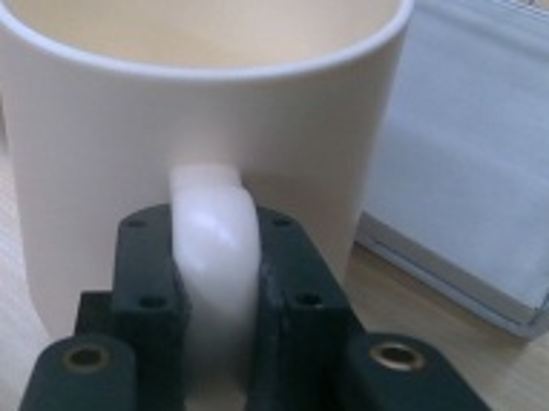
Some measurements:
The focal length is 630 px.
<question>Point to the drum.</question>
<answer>This photo doesn't show any drum.</answer>
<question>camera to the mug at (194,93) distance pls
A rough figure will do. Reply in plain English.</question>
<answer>The camera is 9 cm from the mug at (194,93).</answer>
